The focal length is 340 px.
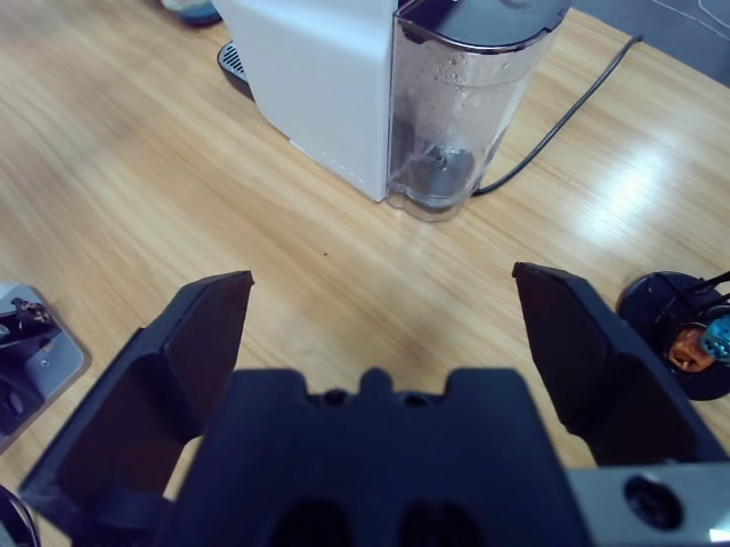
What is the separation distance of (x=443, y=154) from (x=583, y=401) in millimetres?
213

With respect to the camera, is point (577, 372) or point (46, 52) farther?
point (46, 52)

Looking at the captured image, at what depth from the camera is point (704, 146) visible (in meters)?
0.363

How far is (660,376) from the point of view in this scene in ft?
0.215

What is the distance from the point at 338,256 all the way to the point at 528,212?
7.51 inches

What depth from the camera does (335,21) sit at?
0.202 metres

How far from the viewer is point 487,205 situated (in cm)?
33.4

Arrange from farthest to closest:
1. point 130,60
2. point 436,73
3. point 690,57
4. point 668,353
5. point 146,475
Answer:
point 690,57, point 130,60, point 668,353, point 436,73, point 146,475

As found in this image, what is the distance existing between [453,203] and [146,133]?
339 mm

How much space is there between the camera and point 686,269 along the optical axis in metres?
0.308

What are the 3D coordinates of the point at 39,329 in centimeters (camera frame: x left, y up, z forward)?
(26.8, -3.2, 26.5)

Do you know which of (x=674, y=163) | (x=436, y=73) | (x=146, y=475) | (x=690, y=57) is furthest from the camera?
(x=690, y=57)

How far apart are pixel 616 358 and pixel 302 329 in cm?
24.3

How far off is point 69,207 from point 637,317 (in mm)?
539

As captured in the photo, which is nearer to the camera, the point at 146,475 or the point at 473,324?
the point at 146,475

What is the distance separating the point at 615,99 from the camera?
38.7 centimetres

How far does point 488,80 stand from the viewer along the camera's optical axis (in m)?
0.189

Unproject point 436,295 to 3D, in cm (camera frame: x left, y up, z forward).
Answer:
(-5.5, -0.5, 29.9)

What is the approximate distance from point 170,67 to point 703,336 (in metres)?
0.591

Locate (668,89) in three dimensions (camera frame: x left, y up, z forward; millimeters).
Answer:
(-355, 242, 395)

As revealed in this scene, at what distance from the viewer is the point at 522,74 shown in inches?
7.80

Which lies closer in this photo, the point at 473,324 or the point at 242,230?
the point at 473,324

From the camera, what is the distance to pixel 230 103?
1.262 ft
